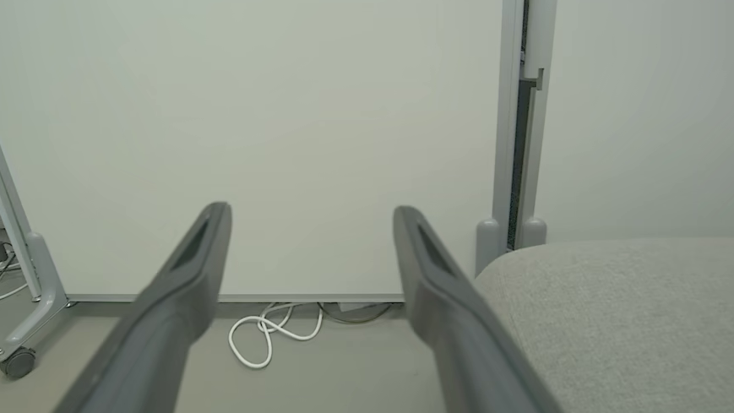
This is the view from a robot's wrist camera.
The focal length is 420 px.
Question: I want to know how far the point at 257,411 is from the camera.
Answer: about 69.4 cm

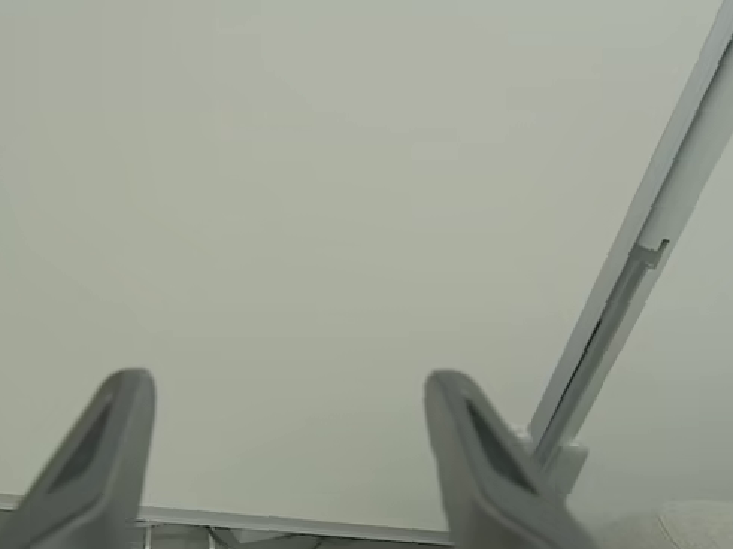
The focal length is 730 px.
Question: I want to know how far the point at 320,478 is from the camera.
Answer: about 82.9 cm

